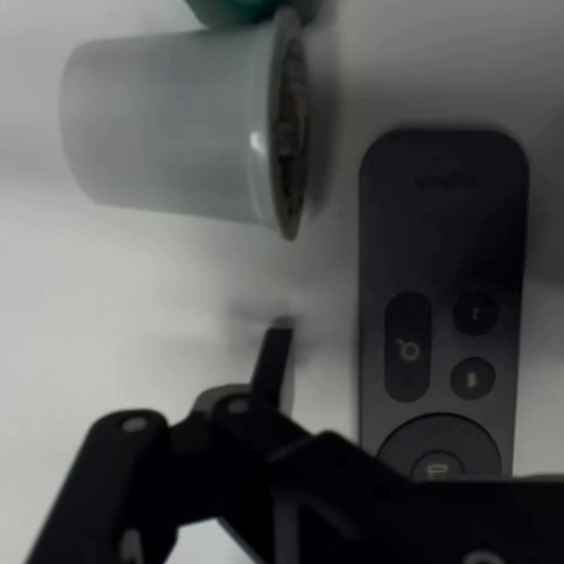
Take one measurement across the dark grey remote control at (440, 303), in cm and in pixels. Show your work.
Physical span ≈ 4.7 cm
Opposite edges: (358, 303), (521, 304)
Span in pixels = √((521 - 358)² + (304 - 303)²) = 163 px
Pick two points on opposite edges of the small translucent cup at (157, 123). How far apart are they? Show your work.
Physical span ≈ 5.8 cm
Opposite edges: (59, 123), (309, 123)
Span in pixels = 309 - 59 = 250 px
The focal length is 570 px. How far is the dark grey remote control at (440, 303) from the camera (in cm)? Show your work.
Depth = focal length × physical span / span in pixels = 570 × 4.7 / 163 = 16.4 cm
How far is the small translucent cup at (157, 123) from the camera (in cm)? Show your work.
Depth = focal length × physical span / span in pixels = 570 × 5.8 / 250 = 13.2 cm
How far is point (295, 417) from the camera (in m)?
0.177
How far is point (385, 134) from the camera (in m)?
0.157
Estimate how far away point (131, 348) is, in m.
0.169
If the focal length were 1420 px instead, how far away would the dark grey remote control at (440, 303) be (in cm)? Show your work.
Depth = focal length × physical span / span in pixels = 1420 × 4.7 / 163 = 40.9 cm
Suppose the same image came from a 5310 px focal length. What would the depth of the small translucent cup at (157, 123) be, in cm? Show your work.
Depth = focal length × physical span / span in pixels = 5310 × 5.8 / 250 = 123.2 cm
